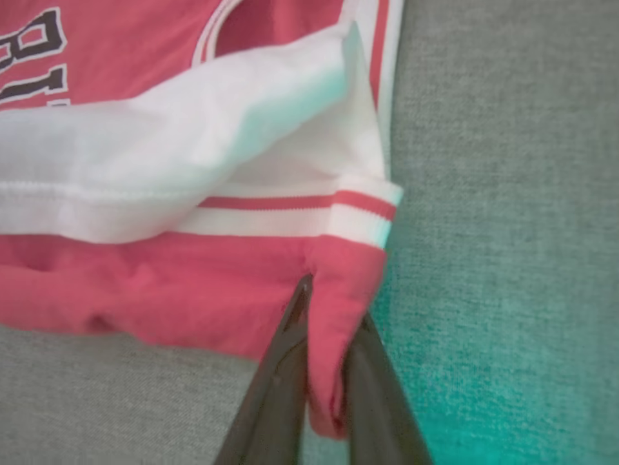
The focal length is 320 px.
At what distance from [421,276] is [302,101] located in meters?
0.058

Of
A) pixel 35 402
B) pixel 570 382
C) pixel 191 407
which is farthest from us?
pixel 35 402

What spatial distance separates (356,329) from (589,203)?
2.87 inches

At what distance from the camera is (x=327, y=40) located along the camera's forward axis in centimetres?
8.4

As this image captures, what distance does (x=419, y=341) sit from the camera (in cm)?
9.0

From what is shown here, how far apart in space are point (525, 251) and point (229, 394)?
0.102 meters

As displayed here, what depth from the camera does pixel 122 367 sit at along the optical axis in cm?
11.8

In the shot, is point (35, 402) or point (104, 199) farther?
point (35, 402)

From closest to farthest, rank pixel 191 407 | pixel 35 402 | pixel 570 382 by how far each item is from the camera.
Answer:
pixel 570 382
pixel 191 407
pixel 35 402

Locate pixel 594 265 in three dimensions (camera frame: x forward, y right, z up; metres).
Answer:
(0.080, 0.076, -0.009)

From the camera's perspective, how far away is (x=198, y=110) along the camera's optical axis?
90 mm

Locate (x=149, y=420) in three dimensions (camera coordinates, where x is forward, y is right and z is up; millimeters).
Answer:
(112, -59, -68)

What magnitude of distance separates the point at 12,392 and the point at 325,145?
170 mm

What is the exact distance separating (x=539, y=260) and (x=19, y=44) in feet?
0.723

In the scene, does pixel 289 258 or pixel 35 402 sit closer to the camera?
pixel 289 258

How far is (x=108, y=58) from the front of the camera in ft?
0.417

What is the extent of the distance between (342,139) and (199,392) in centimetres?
9.6

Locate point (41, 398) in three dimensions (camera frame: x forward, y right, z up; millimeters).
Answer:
(128, -112, -69)

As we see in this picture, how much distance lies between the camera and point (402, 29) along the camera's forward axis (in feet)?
0.349

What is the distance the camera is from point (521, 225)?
0.285 feet

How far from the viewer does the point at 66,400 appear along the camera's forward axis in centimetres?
12.4

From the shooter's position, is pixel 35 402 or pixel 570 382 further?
pixel 35 402

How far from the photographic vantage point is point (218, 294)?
3.84 inches
